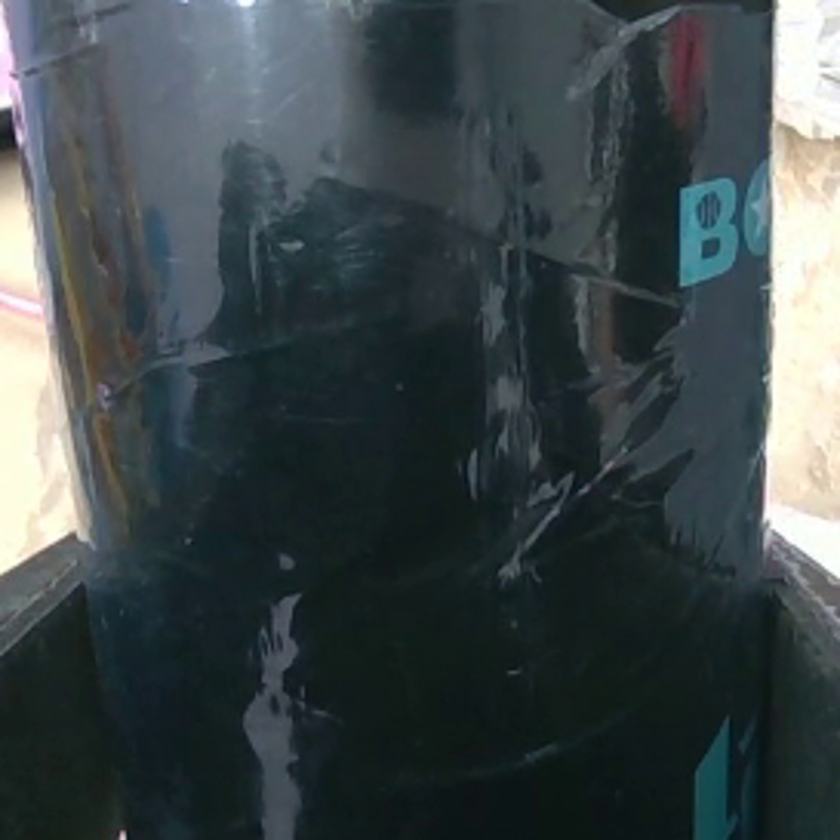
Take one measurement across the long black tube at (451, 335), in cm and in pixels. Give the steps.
Physical size ≈ 5.8 cm
Edges: (53, 335), (770, 335)
Size in the image = 770 - 53 = 717 px
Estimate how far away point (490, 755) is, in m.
0.093
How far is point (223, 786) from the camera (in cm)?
9.6
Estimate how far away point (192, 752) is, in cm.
9.7
